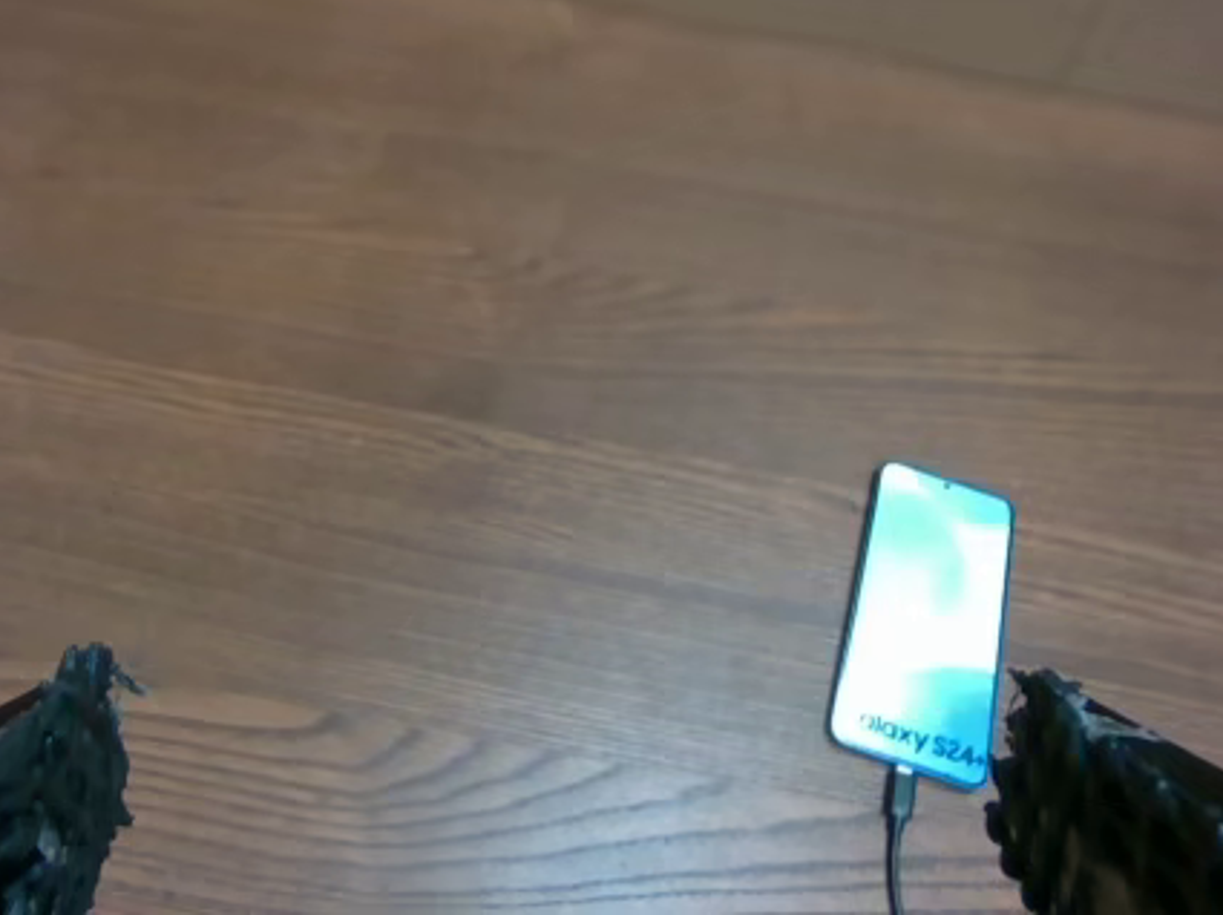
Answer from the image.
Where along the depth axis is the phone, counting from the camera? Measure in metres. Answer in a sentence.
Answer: The phone has a depth from the camera of 0.471 m.
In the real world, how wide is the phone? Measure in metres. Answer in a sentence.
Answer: A gripper closing on the phone needs an opening of about 0.078 m.
